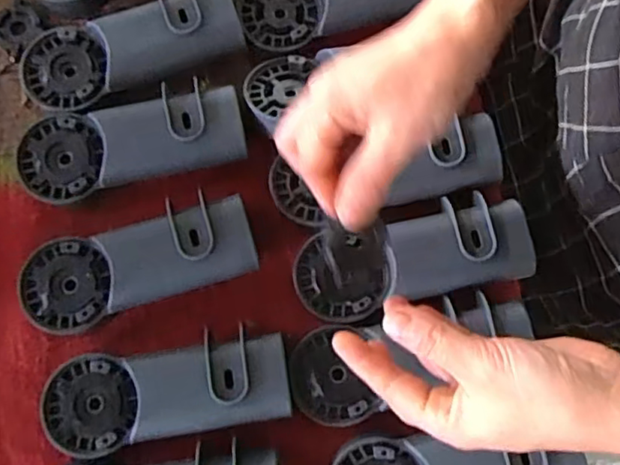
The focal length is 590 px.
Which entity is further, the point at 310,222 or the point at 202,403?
the point at 310,222

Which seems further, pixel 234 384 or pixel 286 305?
pixel 286 305

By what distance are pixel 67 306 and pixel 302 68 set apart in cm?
23.7

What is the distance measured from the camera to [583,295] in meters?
0.492

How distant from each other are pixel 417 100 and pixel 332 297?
17.1 cm

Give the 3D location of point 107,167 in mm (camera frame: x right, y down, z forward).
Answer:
(-140, -45, 408)

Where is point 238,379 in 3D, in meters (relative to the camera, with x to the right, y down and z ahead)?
(-0.047, 0.095, 0.382)

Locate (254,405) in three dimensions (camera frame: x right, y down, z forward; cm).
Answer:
(-3.6, 11.2, 38.0)

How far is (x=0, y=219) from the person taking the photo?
43.9 cm

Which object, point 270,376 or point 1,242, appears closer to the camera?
point 270,376

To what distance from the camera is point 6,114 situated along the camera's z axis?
45.1cm

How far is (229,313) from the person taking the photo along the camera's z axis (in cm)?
41.7

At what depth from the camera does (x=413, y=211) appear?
0.416m

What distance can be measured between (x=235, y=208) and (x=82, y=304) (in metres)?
0.122

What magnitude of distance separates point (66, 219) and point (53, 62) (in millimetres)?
116

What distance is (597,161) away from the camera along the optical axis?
368 millimetres

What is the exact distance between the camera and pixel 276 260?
42.8 centimetres

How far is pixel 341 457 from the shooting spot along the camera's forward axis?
15.27 inches

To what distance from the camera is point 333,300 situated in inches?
15.91

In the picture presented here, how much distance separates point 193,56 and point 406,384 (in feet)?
0.922
